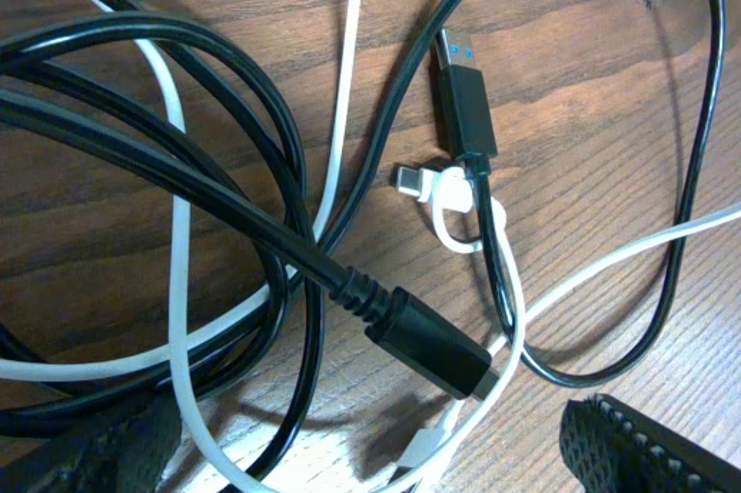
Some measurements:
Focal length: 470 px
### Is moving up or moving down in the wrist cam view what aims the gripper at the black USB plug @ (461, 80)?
Up in the wrist-cam view.

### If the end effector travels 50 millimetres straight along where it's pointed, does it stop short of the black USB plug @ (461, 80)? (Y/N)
Y

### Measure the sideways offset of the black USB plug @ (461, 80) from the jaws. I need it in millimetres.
27 millimetres to the right.

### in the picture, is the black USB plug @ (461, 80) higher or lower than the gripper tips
The black USB plug @ (461, 80) is higher in the picture.

